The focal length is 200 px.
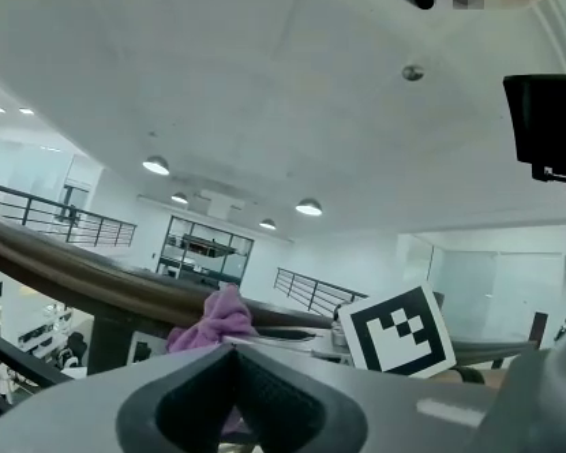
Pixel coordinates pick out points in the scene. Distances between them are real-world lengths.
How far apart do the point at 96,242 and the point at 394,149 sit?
278.30 inches

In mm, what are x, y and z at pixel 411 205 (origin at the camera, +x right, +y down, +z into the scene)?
(2099, -359, 3282)

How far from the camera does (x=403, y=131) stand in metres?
3.23

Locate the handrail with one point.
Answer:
(21,243)

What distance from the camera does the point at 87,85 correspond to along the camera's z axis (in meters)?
1.98

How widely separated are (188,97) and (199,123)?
0.75 meters

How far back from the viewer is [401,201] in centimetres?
349.7

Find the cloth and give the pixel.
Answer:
(217,318)

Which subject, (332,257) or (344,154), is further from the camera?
(332,257)

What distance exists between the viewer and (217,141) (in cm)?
453.2

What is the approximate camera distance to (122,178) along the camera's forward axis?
193.24 inches

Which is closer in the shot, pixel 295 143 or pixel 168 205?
pixel 295 143

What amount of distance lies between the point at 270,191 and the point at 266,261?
312.6 cm

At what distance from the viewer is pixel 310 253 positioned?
679.5cm

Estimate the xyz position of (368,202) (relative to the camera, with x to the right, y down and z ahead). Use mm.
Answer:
(1782, -498, 4315)

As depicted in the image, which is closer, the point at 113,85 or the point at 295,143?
the point at 113,85

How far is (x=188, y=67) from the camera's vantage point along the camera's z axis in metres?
2.60

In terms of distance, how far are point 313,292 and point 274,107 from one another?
13.927 feet

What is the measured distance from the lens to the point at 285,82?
2.84m
